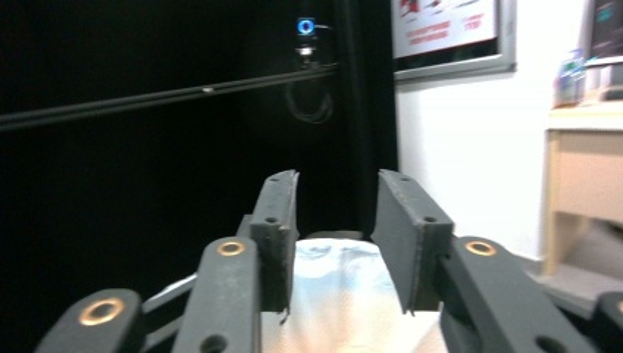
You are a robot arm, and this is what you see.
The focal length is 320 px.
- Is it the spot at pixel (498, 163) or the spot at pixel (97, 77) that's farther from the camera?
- The spot at pixel (498, 163).
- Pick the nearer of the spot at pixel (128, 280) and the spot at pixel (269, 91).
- The spot at pixel (128, 280).
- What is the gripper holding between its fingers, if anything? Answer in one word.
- Nothing
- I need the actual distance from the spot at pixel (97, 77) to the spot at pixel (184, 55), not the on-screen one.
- 0.291 m.
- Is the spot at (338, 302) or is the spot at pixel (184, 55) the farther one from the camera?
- The spot at pixel (184, 55).
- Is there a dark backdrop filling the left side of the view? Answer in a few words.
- Yes, it's black.
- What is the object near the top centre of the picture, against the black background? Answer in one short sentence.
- It is a small dark device with a glowing blue ring, which looks like a camera.
